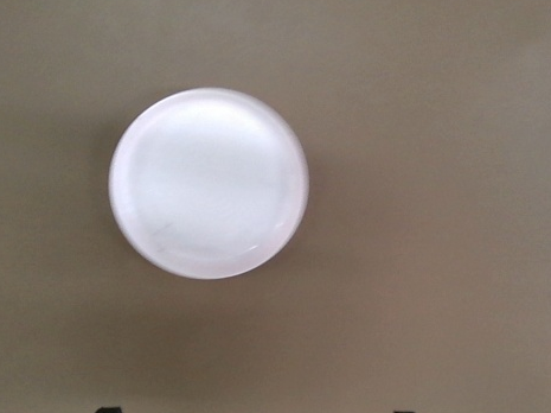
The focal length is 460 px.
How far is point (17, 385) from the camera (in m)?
0.494
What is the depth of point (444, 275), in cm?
54.9
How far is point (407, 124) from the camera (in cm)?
47.4
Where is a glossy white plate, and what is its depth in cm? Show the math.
Pixel: (209, 170)
Edge pixels: (109, 183), (307, 183)
Apparent span = 307 − 109 = 198 px
Actual span ≈ 18.8 cm
Depth = focal length × actual span ÷ apparent span = 460 × 18.8 ÷ 198 = 43.7 cm
